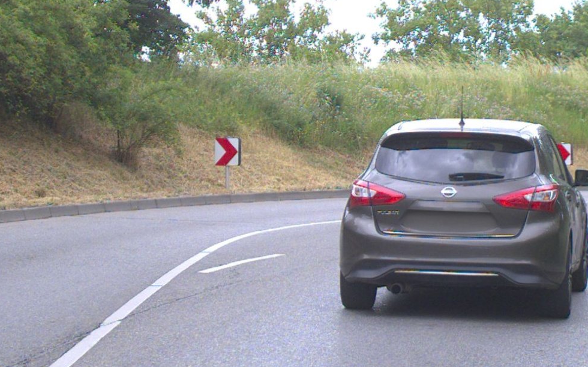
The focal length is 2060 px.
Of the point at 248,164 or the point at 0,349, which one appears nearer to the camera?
the point at 0,349

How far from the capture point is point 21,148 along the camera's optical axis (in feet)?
111

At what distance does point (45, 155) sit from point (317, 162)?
10006 mm

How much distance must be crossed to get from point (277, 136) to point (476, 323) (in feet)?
93.9

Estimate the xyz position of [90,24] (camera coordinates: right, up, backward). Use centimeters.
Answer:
(-364, 282, -3672)

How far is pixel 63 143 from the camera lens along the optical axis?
3586 cm

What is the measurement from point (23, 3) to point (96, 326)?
21.9 m

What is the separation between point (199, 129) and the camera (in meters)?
41.2

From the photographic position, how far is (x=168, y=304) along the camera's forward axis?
1602 cm

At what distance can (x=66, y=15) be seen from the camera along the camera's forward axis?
114 ft

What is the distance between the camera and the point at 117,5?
36981 mm

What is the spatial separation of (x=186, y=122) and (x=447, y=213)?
73.2 ft

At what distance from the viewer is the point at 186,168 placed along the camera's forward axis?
38.2 metres

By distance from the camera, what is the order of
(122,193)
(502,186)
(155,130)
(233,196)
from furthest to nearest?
(155,130), (233,196), (122,193), (502,186)

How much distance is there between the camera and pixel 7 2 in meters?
33.8

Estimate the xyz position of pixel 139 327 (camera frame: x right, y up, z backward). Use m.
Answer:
(-1.08, -1.00, -14.44)

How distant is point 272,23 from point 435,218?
58332mm

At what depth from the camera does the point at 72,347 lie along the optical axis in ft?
42.8

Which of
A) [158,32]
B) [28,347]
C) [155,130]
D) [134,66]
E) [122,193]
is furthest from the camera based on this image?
[158,32]

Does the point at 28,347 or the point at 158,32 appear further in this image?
the point at 158,32

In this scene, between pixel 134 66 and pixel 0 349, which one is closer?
pixel 0 349

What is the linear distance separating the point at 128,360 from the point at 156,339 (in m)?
1.23

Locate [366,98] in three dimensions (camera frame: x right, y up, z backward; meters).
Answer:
(1.71, 1.99, -47.97)
